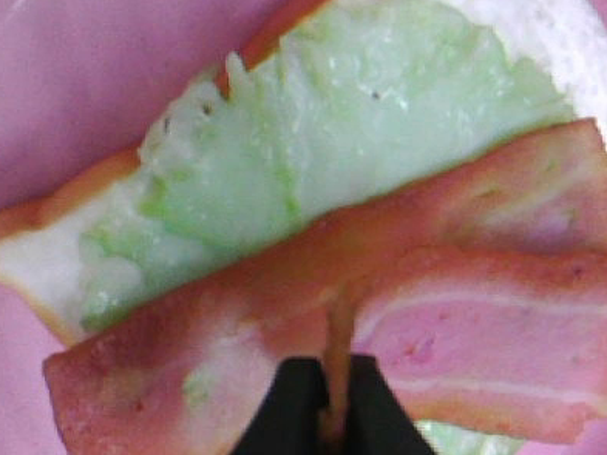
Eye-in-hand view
From where the picture was taken, the surface at <442, 366> is about 15.9 cm away.
Taking depth into account, the surface at <510, 113> and the surface at <442, 366> are 5.5 cm apart.
The distance between the lens and the surface at <479, 253> is 15.8 cm.
